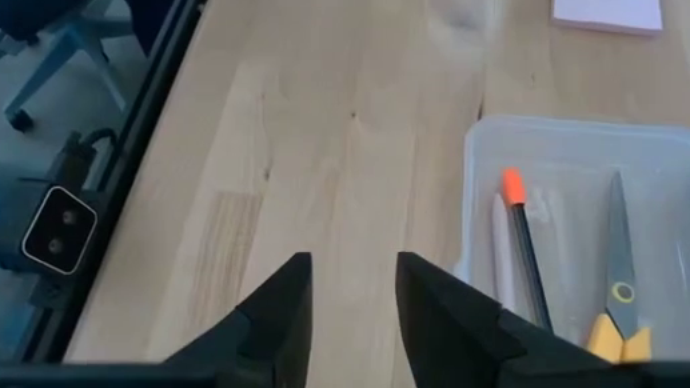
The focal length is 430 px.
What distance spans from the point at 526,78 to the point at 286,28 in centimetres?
19.4

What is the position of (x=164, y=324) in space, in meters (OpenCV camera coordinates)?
(-0.107, 0.077, 0.247)

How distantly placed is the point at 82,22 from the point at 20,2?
34.6 centimetres

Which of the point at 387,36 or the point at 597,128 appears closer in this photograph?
the point at 597,128

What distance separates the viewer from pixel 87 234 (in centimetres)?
25.8

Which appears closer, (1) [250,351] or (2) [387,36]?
(1) [250,351]

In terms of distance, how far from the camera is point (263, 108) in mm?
322

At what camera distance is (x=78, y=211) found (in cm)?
25.0

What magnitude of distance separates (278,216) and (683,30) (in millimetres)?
338

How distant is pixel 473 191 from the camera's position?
27.2 centimetres

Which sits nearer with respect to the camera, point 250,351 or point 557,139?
point 250,351

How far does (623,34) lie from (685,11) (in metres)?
0.056

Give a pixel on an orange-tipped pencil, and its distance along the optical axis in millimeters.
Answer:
(523, 252), 248 millimeters

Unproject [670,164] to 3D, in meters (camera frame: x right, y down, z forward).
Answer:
(0.195, -0.018, 0.264)

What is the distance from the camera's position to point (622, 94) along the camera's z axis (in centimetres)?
31.1

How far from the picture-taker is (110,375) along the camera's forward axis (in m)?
0.034

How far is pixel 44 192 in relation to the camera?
0.228 metres

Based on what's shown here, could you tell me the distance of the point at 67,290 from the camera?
9.89 inches
